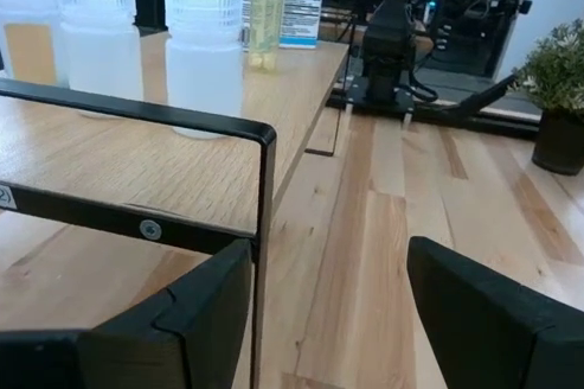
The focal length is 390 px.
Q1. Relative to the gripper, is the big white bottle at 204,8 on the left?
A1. yes

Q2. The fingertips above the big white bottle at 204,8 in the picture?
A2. no

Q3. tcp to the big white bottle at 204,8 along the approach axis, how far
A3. 6.6 cm

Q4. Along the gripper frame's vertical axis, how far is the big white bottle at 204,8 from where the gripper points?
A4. up: 7.0 cm

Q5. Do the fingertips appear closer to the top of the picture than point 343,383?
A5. yes

